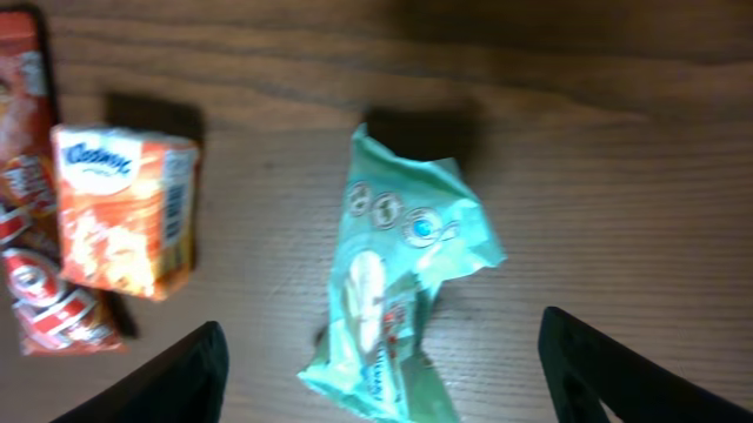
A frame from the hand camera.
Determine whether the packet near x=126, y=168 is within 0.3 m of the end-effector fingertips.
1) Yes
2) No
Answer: 1) Yes
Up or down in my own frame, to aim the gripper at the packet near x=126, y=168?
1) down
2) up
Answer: 2) up
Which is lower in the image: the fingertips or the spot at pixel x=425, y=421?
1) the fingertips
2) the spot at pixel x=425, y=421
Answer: 2) the spot at pixel x=425, y=421
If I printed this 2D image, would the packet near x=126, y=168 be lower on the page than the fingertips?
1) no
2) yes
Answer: 1) no
